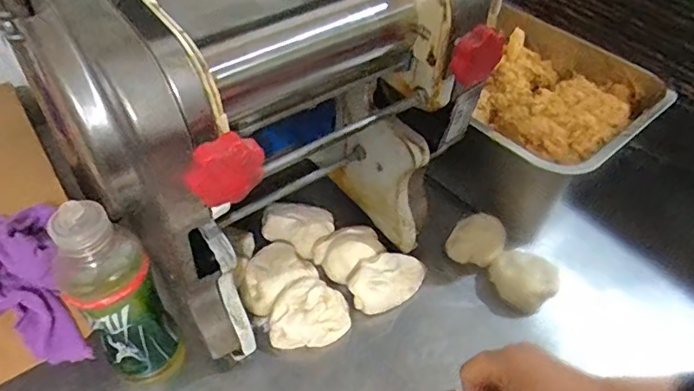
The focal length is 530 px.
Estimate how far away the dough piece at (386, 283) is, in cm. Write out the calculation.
Edges: (347, 283), (422, 283)
Physical span ≈ 8.4 cm
Apparent span = 422 - 347 = 75 px
Depth = focal length * physical span / apparent span = 530 * 8.4 / 75 = 59.4 cm
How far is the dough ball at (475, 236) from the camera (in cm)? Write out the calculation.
Edges: (445, 241), (506, 241)
Physical span ≈ 7.2 cm
Apparent span = 506 - 445 = 61 px
Depth = focal length * physical span / apparent span = 530 * 7.2 / 61 = 62.6 cm
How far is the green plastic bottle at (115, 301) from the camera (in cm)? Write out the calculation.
Edges: (73, 200), (146, 381)
Physical span ≈ 17.2 cm
Apparent span = sqrt((146 - 73)^2 + (381 - 200)^2) = 195 px
Depth = focal length * physical span / apparent span = 530 * 17.2 / 195 = 46.7 cm
